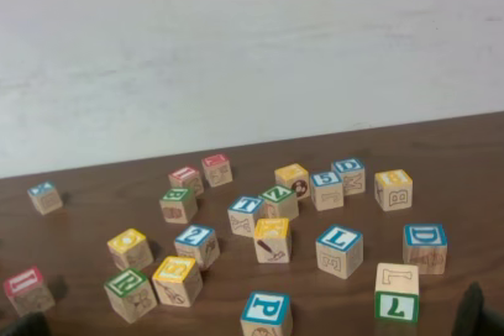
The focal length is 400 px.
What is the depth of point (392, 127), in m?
0.593
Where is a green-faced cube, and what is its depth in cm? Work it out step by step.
Location: (129, 289)
Opposite edges: (117, 274), (143, 314)
Span in the image = sqrt((143 - 117)^2 + (314 - 274)^2) = 48 px
Real span ≈ 4.1 cm
Depth = focal length * real span / span in the image = 400 * 4.1 / 48 = 34.2 cm
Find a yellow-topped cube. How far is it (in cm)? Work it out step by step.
Location: (272, 232)
Opposite edges: (273, 219), (273, 262)
Span in the image = 262 - 219 = 43 px
Real span ≈ 4.0 cm
Depth = focal length * real span / span in the image = 400 * 4.0 / 43 = 37.2 cm
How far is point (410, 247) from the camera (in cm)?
32.3
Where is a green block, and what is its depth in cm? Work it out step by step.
Location: (395, 304)
Opposite edges: (376, 304), (417, 308)
Span in the image = sqrt((417 - 376)^2 + (308 - 304)^2) = 41 px
Real span ≈ 2.9 cm
Depth = focal length * real span / span in the image = 400 * 2.9 / 41 = 28.3 cm
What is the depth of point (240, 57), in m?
0.560
